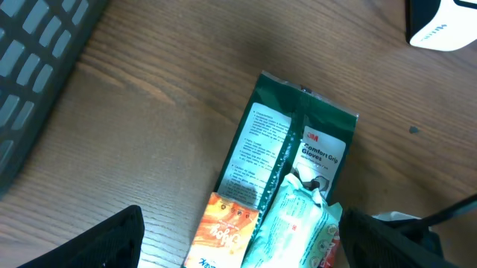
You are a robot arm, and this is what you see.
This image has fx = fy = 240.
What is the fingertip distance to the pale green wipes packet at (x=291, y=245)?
7.0 inches
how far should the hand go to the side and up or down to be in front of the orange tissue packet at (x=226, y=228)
0.5 inches left, 4.4 inches down
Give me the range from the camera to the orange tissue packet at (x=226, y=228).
9.2 inches
